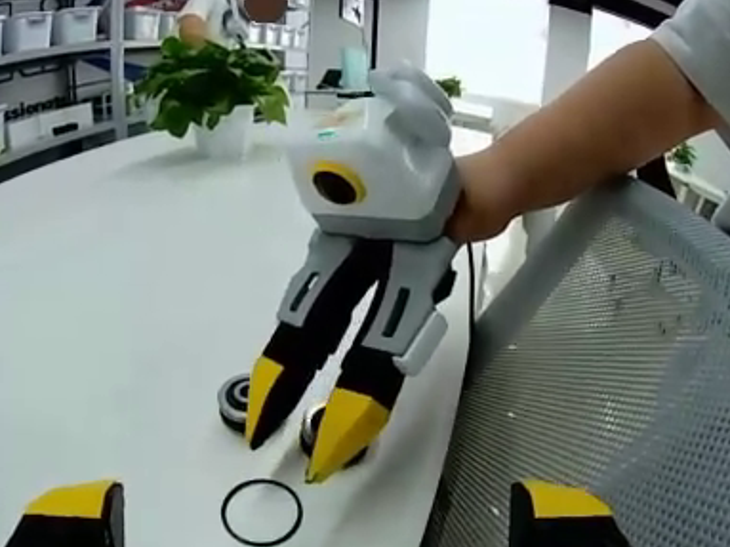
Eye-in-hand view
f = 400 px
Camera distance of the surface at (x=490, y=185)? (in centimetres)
~24.4 centimeters
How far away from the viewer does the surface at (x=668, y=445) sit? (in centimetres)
~13.2 centimeters
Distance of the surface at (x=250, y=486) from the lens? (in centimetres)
~20.2 centimeters
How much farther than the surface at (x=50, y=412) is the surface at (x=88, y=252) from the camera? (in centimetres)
~22.0 centimeters
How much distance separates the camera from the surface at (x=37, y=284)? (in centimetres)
~36.0 centimeters
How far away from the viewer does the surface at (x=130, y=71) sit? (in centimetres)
~238.2 centimeters
